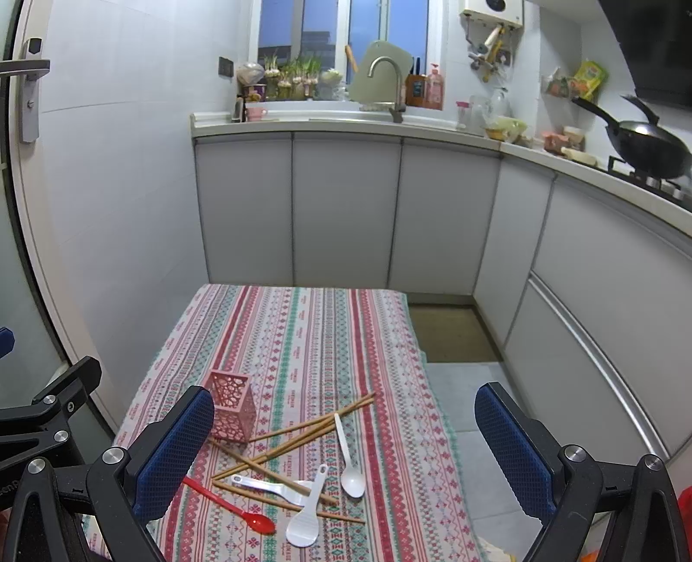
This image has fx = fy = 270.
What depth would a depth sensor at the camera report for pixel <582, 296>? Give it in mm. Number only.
590
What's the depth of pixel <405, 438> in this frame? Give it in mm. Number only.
464
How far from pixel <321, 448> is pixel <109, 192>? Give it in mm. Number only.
743
